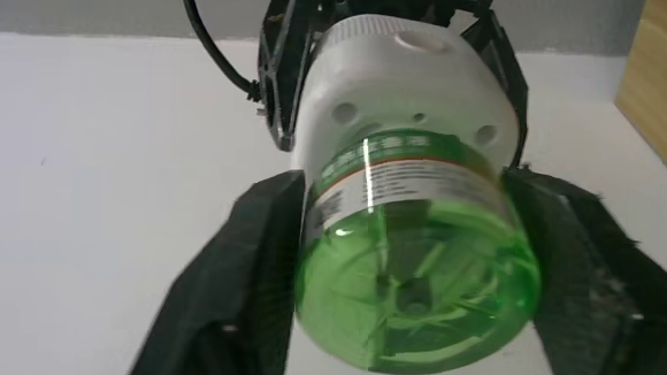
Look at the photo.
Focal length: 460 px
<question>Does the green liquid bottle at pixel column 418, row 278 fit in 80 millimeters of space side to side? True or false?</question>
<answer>True</answer>
